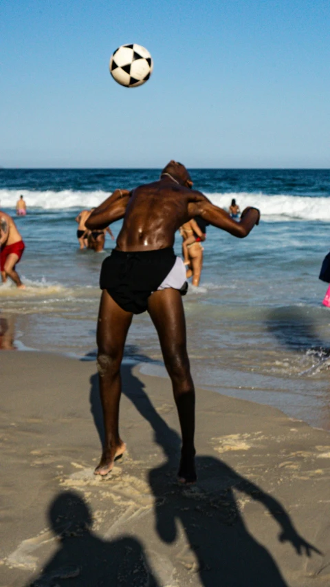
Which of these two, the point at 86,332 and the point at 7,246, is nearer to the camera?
the point at 86,332

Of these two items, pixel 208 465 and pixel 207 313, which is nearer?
pixel 208 465

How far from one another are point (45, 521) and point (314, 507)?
1.33 metres

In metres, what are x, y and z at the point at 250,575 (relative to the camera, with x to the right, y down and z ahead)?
(0.36, 1.18, 2.78)

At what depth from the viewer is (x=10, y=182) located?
2618 inches

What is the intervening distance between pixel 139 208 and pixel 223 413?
181 centimetres

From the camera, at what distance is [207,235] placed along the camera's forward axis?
834 inches

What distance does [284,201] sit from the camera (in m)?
40.5

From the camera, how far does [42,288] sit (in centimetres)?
1145

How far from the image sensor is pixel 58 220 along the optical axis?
28.4 meters

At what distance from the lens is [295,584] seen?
271 centimetres

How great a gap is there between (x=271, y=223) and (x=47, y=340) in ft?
68.8

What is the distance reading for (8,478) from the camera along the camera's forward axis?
3.61 meters

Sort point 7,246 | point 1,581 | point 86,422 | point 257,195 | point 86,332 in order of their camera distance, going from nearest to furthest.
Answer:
point 1,581 → point 86,422 → point 86,332 → point 7,246 → point 257,195

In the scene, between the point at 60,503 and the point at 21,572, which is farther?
the point at 60,503

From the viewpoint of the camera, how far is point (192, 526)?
314 cm

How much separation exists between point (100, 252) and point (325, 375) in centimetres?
1199

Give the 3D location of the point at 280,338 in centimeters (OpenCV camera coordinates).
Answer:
(134, 52, 764)

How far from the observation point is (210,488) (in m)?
3.55

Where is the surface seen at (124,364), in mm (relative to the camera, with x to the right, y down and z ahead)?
(-384, 676, 6301)

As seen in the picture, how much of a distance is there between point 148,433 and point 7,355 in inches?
99.0

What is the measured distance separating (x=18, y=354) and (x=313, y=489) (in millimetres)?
3748

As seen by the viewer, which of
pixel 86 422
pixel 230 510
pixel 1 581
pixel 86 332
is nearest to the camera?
pixel 1 581
